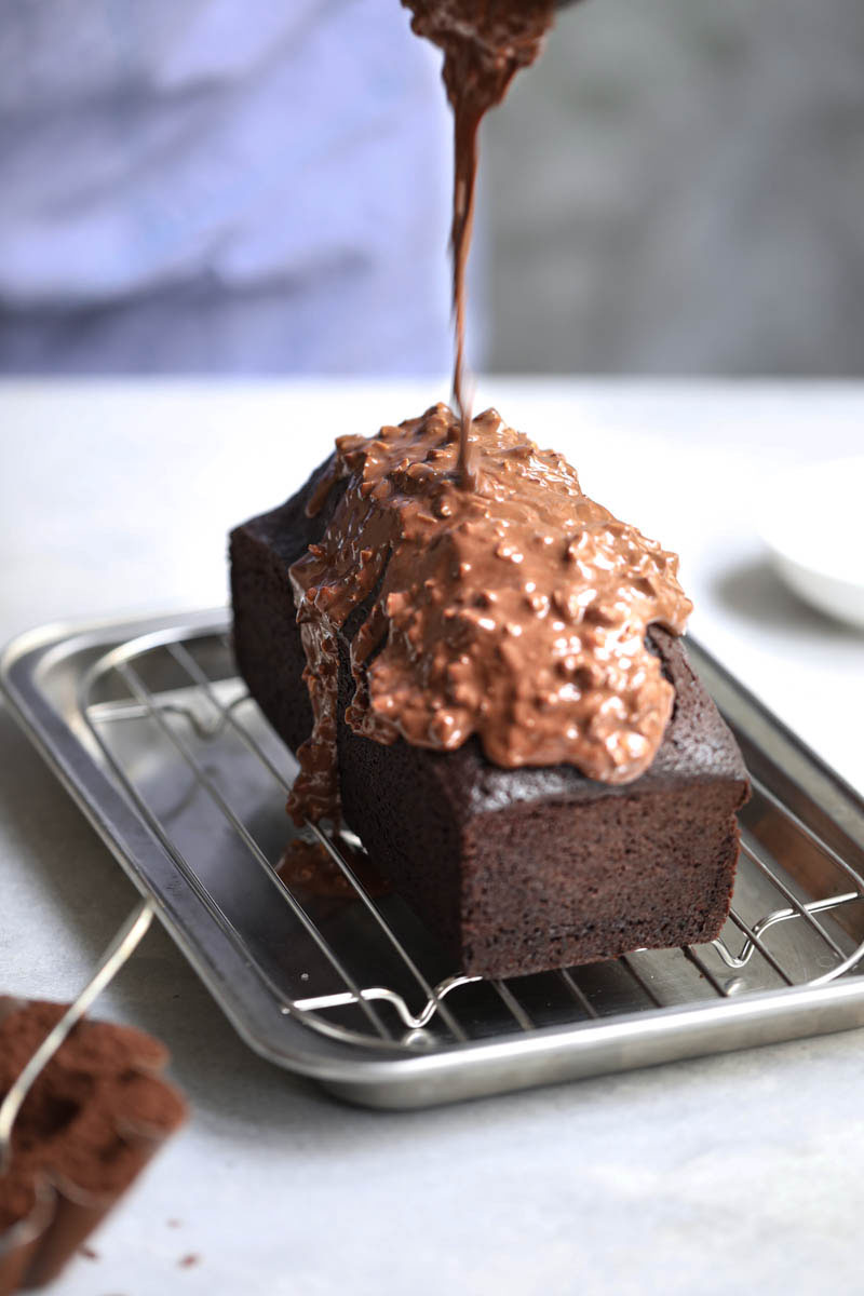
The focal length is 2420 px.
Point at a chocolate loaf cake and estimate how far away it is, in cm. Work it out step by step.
Position in the image: (502, 699)
Edge pixels: (320, 469), (677, 944)
Size in pixels = √((677 − 320)² + (944 − 469)²) = 594 px
Real size ≈ 17.0 cm
Distance from the camera = focal length × real size ÷ size in pixels = 2420 × 17.0 ÷ 594 = 69.3 cm
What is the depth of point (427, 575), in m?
0.698
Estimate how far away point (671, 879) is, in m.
0.701
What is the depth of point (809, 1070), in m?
0.687
